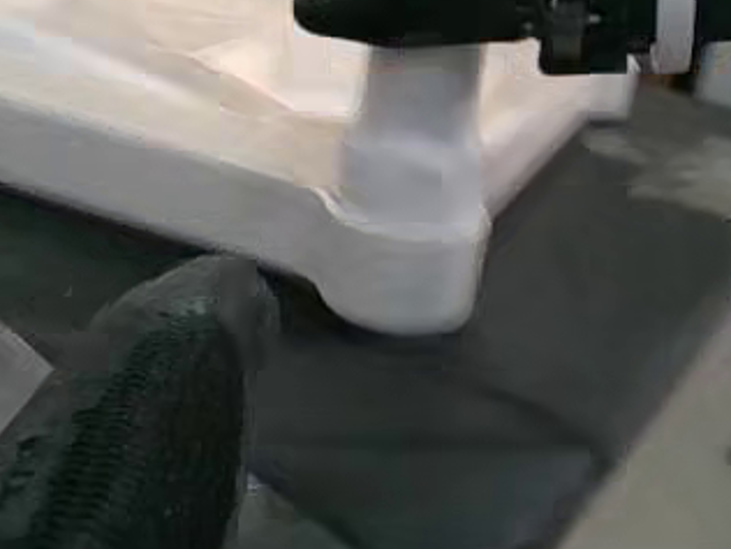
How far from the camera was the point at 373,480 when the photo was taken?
286 millimetres

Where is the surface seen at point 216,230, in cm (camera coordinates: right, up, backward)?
(-5.9, 1.8, -38.5)

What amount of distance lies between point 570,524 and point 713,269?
0.21 metres

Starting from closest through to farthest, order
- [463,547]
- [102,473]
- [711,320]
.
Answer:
[102,473], [463,547], [711,320]

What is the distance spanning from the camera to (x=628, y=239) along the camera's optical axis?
0.46m

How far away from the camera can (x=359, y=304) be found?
35.2 centimetres

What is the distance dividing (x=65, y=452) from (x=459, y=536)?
0.21 m

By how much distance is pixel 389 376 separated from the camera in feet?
1.10

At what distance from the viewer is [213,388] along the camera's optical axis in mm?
84

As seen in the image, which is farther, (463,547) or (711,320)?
(711,320)

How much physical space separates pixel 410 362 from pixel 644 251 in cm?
16.4

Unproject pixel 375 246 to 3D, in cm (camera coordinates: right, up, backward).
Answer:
(0.4, 1.0, -34.3)

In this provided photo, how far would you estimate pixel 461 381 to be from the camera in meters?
0.34

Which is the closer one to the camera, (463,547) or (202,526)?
(202,526)

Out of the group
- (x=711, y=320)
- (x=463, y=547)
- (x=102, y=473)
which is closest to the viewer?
(x=102, y=473)

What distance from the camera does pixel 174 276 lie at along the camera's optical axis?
0.10 meters

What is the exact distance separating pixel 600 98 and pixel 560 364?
0.31m

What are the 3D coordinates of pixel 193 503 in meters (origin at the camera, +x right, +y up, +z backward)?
(-0.013, -0.018, -0.078)

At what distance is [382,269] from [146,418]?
0.27 m

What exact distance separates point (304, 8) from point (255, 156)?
0.298ft

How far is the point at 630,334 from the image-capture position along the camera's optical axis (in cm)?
37.7

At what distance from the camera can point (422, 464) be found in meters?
0.30

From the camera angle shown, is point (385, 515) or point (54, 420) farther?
point (385, 515)
